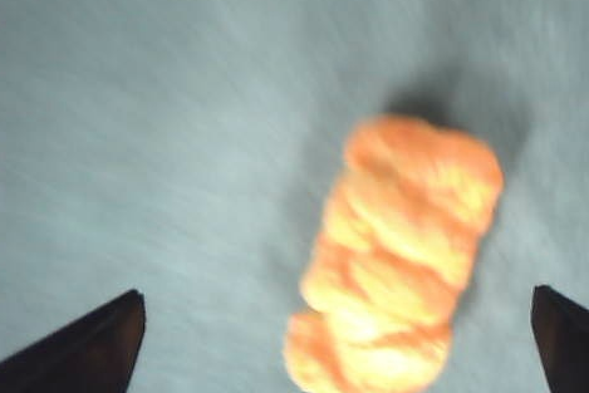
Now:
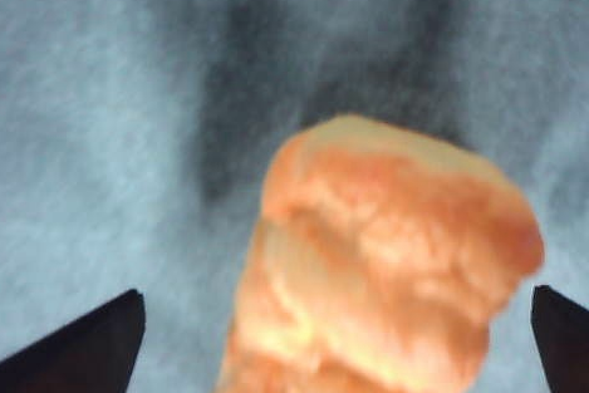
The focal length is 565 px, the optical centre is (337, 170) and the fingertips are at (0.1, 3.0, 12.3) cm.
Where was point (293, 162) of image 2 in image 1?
[366, 131]
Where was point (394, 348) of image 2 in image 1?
[413, 224]
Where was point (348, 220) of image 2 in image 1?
[393, 157]
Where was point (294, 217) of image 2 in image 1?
[364, 160]
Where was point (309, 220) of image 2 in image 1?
[372, 160]
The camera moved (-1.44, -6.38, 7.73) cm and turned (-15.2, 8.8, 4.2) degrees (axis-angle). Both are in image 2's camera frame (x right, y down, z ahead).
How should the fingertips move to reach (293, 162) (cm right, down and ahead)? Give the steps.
Match in image 1: (366, 131)
Lens distortion: small
Without the rotation = (366, 131) rotated by (15.2, -8.8, -4.2) degrees = (269, -26)
Disparity in y = -26 - 162 = -188 px
Pixels from centre = -26 - 170 = -196 px
Depth = (focal length * move down - pixels from centre * move ahead) / disparity = (565 * (-6.38) - (-196) * 7.73) / (-188) = (-3604.7 - (-1515.08)) / (-188) = -2089.62 / (-188) = 11.1 cm
Right of the camera = (x - centre x) * depth / focal length = (293 - 337) * 11.1 / 565 = -0.9 cm
Down from the camera = (y - centre y) * depth / focal length = (162 - 170) * 11.1 / 565 = -0.2 cm
Offset = (right, down, depth) - fingertips = (-0.9, -0.2, 11.1) - (0.1, 3.0, 12.3) = (-1.0, -3.2, -1.2) cm
Between the fingers? no
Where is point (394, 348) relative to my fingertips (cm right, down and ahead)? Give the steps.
Match in image 1: (413, 224)
Lens distortion: small
Without the rotation = (413, 224) rotated by (15.2, -8.8, -4.2) degrees = (324, 70)
Disparity in y = 70 - 348 = -278 px
Pixels from centre = 70 - 170 = -100 px
Depth = (focal length * move down - pixels from centre * move ahead) / disparity = (565 * (-6.38) - (-100) * 7.73) / (-278) = (-3604.7 - (-773)) / (-278) = -2831.7 / (-278) = 10.2 cm
Right of the camera = (x - centre x) * depth / focal length = (394 - 337) * 10.2 / 565 = 1.0 cm
Down from the camera = (y - centre y) * depth / focal length = (348 - 170) * 10.2 / 565 = 3.2 cm
Offset = (right, down, depth) - fingertips = (1.0, 3.2, 10.2) - (0.1, 3.0, 12.3) = (0.9, 0.2, -2.1) cm
Between the fingers? yes
